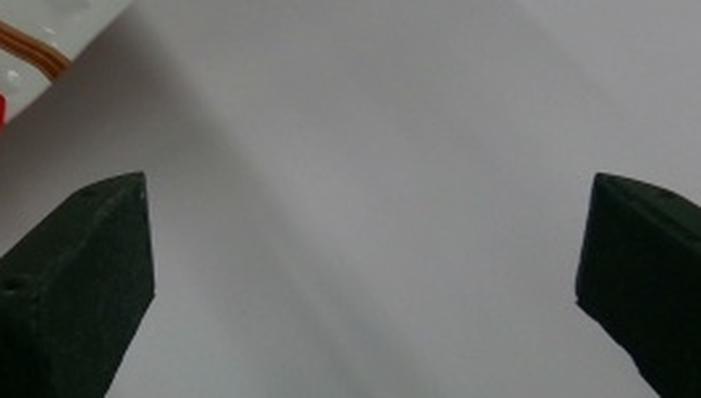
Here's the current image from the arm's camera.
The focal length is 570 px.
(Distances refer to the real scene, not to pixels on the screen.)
Going straight from point (323, 43) to point (443, 53) covers five centimetres.
Point (443, 53) is at a depth of twenty-five centimetres.
The depth of point (626, 362) is twenty centimetres.
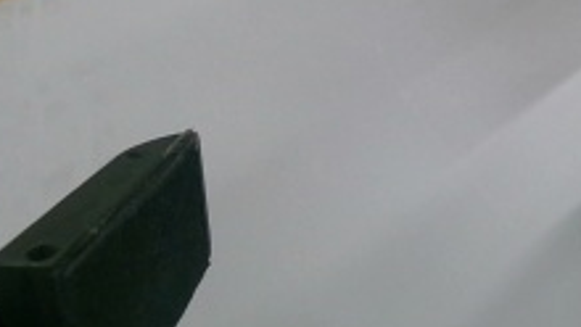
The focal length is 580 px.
Going straight from point (297, 46) to point (471, 217) covers thirteen centimetres.
Point (56, 267) is at a depth of seven centimetres.
The depth of point (136, 299) is eight centimetres.
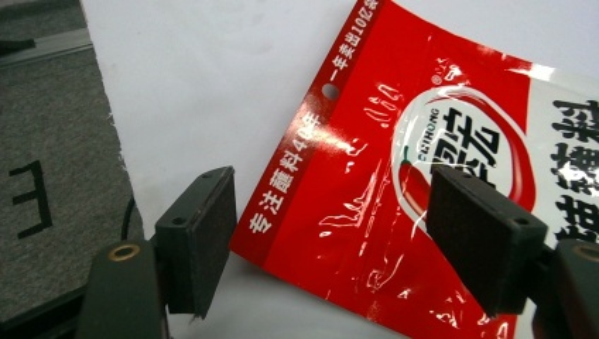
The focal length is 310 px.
Going straight from point (331, 184) to point (519, 290) covers seven centimetres.
Point (331, 184) is at a depth of thirteen centimetres.
The depth of point (252, 270) is eleven centimetres.
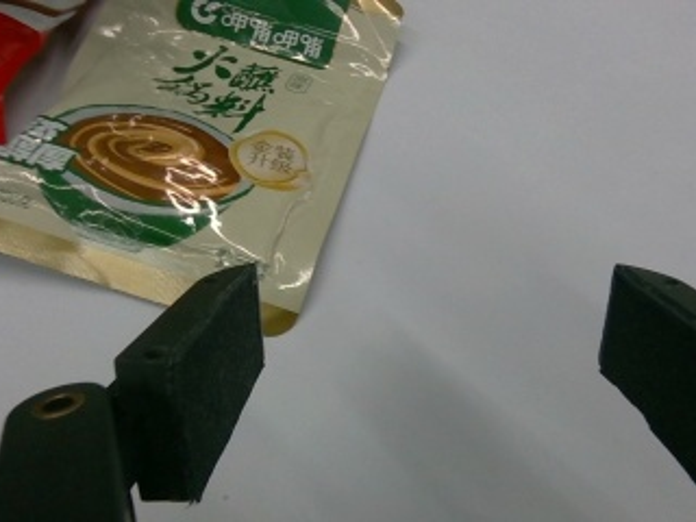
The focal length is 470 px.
Going straight from point (394, 351) to point (61, 166) covers twelve centimetres.
Point (514, 146) is at a depth of twenty centimetres.
The depth of point (61, 166) is sixteen centimetres.
